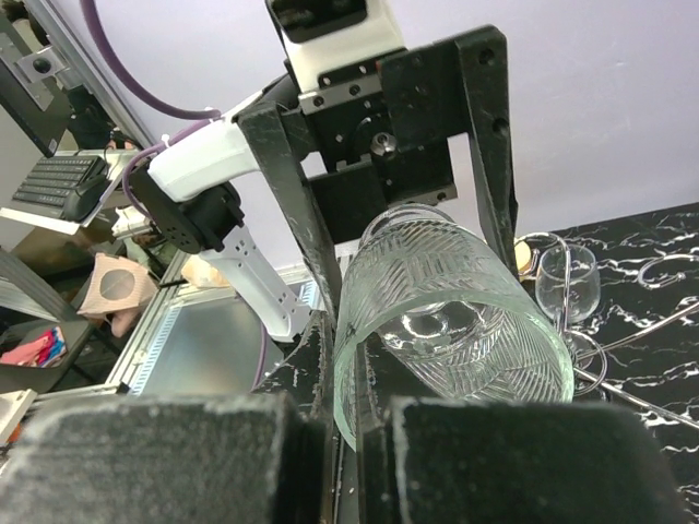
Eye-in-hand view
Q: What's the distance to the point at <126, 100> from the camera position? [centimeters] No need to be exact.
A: About 76 cm.
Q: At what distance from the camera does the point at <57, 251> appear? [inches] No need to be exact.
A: I'd estimate 122 in.
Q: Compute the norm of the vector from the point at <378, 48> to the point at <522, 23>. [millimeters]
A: It comes to 560 mm.
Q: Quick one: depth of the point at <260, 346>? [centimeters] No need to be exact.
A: Close to 88 cm.
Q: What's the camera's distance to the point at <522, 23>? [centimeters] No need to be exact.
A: I'd say 64 cm.
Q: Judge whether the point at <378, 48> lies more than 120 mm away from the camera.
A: yes
